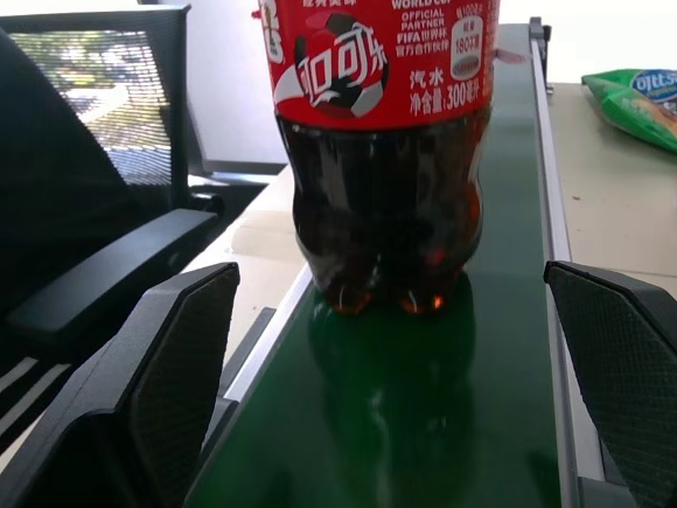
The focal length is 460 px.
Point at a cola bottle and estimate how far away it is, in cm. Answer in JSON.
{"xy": [381, 35], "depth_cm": 10.4}
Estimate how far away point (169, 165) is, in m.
0.735
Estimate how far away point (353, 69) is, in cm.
10.8
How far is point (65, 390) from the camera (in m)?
0.060
